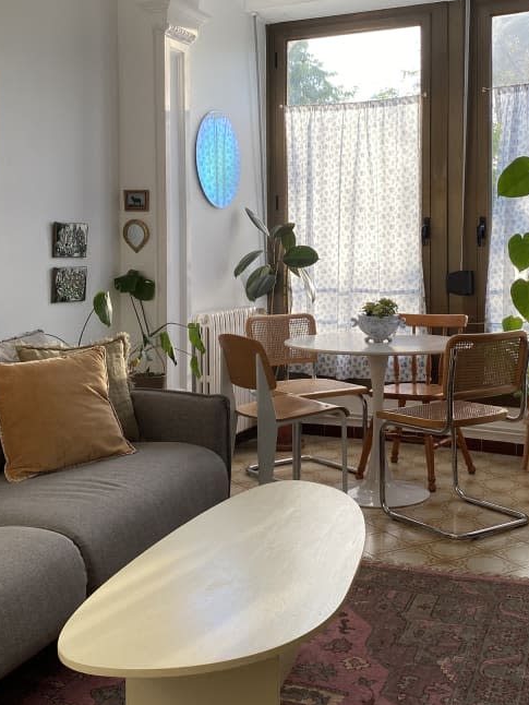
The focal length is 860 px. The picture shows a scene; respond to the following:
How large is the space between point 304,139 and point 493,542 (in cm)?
321

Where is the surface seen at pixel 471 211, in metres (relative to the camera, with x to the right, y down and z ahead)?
(1.33, -0.90, 5.41)

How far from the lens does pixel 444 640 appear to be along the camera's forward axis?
113 inches

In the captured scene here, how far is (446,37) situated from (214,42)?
1.50 m

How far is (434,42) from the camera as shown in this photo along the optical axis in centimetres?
539

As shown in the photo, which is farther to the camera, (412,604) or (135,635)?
(412,604)

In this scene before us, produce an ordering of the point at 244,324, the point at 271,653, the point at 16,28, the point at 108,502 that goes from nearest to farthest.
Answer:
1. the point at 271,653
2. the point at 108,502
3. the point at 16,28
4. the point at 244,324

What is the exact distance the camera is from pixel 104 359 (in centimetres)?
353

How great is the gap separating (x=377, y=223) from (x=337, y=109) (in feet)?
2.74

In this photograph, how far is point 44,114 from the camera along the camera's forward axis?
13.4ft

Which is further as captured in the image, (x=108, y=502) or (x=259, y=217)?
(x=259, y=217)

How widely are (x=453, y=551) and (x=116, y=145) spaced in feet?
8.88

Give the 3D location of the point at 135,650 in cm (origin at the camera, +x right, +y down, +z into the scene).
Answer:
(-24, 57, 174)

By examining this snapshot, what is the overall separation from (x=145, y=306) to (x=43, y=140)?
1.07m

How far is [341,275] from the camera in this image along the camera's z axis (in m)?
5.83

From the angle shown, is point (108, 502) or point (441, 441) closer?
point (108, 502)

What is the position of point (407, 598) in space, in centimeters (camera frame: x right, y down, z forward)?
(52, 88, 320)

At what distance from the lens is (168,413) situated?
3.63 meters

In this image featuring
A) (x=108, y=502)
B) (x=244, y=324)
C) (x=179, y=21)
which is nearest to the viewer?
(x=108, y=502)

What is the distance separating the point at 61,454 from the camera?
3182 millimetres

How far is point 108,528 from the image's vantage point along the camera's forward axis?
2774 mm

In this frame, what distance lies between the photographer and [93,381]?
3.37m

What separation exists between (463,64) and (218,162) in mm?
1681
